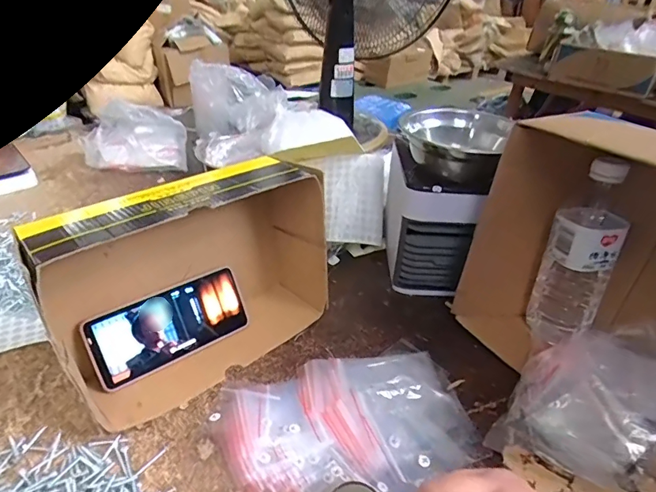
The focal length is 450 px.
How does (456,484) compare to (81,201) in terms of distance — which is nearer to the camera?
(456,484)

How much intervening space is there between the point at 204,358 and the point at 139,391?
73 mm

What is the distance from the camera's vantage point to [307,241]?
0.527 meters

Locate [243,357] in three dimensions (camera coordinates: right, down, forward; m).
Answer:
(-0.096, 0.127, 0.509)

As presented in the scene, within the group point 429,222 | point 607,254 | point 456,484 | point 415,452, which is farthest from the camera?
point 429,222

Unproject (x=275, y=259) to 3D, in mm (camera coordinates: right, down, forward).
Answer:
(-69, 18, 586)

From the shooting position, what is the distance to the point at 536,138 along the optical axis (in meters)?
0.429

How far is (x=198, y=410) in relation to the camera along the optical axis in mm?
447

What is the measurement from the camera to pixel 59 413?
435 millimetres

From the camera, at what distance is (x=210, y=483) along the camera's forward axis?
38.6 cm

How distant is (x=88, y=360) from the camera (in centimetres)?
44.2

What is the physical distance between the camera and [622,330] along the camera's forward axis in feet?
1.629

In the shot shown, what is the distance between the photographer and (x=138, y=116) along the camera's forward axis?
891mm

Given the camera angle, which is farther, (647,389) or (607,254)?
(607,254)

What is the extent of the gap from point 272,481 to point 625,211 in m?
0.445

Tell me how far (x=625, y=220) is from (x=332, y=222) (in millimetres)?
358

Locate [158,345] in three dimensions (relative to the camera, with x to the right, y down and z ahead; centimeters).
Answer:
(-18.1, 10.6, 47.7)

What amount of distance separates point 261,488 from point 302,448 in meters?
0.049

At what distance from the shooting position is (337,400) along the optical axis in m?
0.446

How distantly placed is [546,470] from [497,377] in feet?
0.346

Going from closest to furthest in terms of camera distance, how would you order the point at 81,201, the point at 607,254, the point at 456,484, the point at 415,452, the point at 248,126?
the point at 456,484
the point at 415,452
the point at 607,254
the point at 81,201
the point at 248,126

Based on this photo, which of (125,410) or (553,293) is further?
(553,293)

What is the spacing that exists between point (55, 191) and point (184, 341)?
484 mm
